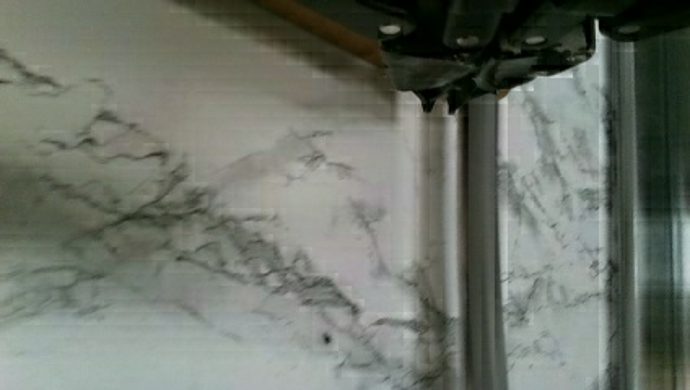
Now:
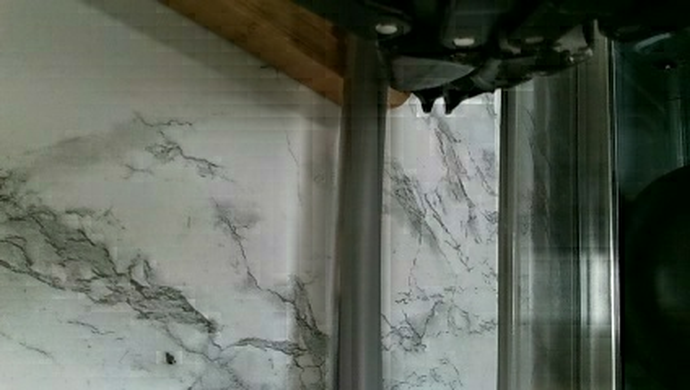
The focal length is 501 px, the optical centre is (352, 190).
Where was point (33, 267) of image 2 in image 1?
[225, 266]
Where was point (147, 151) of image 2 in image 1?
[300, 161]
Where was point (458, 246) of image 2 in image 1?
[553, 224]
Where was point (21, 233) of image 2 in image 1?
[216, 239]
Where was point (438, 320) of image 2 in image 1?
[539, 296]
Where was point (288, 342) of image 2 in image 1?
[415, 320]
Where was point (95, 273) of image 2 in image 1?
[269, 269]
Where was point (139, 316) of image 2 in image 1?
[302, 303]
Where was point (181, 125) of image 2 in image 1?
[323, 136]
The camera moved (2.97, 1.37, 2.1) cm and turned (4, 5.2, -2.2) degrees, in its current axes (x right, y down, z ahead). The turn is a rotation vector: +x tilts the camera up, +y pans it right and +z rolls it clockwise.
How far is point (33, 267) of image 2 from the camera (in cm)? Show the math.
Match in image 1: (225, 266)
Lens distortion: small
Without the rotation = (225, 266) rotated by (-4, -5.2, 2.2) degrees = (170, 299)
Parallax in x = 170 - 33 = 137 px
Pixels from centre = 170 - 352 = -182 px
Depth = (focal length * move right - pixels from centre * move ahead) / parallax = (501 * 2.97 - (-182) * 2.1) / 137 = (1487.97 - (-382.2)) / 137 = 1870.17 / 137 = 13.7 cm
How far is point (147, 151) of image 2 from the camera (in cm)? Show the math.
Match in image 1: (300, 161)
Lens distortion: small
Without the rotation = (300, 161) rotated by (-4, -5.2, 2.2) degrees = (254, 193)
Parallax in x = 254 - 147 = 107 px
Pixels from centre = 254 - 352 = -98 px
Depth = (focal length * move right - pixels from centre * move ahead) / parallax = (501 * 2.97 - (-98) * 2.1) / 107 = (1487.97 - (-205.8)) / 107 = 1693.77 / 107 = 15.8 cm
